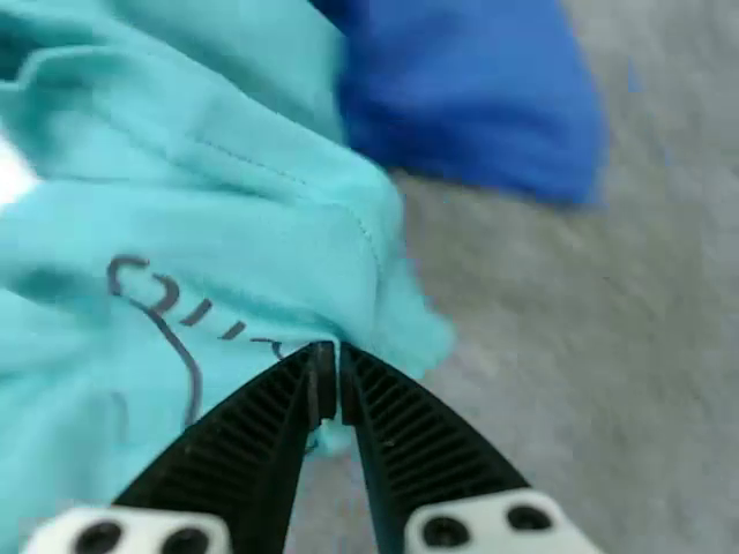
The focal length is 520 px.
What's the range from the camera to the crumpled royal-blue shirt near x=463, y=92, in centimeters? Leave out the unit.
18.1
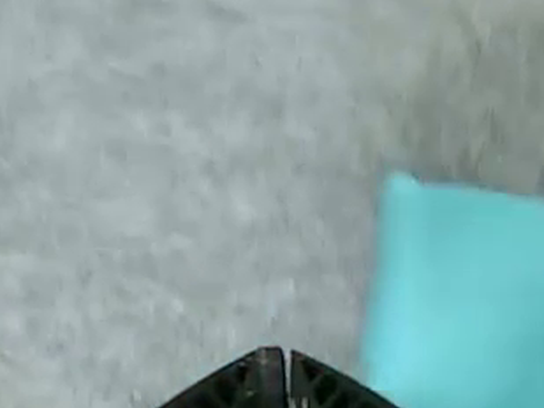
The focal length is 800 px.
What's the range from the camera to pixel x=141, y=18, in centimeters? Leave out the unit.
19.8
